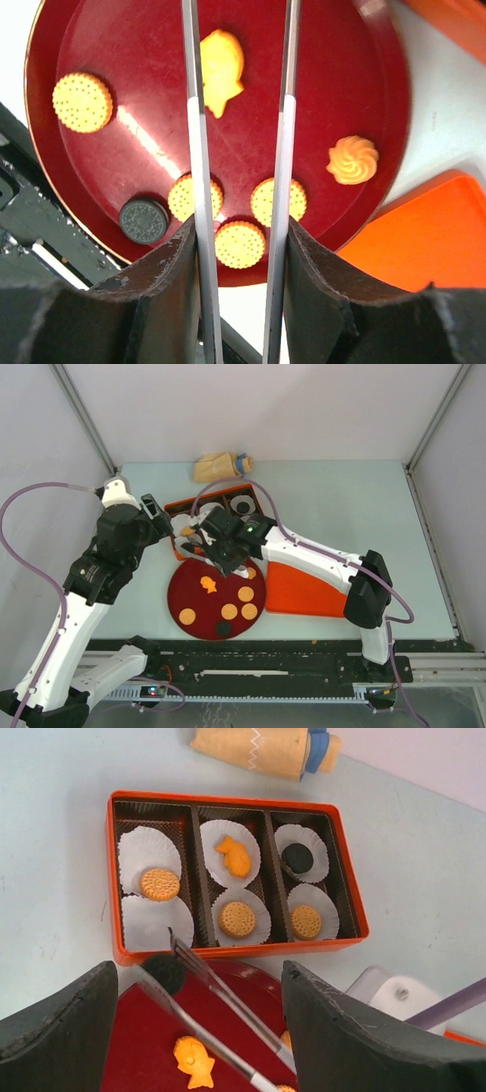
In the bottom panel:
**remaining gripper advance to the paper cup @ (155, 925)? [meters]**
Approximately 0.215 m.

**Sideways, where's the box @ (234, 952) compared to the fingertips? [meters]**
Something like 0.038 m right.

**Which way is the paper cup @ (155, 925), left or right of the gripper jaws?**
Pretty sure it's left.

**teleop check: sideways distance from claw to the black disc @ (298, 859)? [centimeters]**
13.9 cm right, more or less.

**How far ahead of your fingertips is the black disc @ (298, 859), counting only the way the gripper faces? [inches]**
Around 13.4 in to go.

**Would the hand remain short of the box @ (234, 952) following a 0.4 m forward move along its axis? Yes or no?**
no

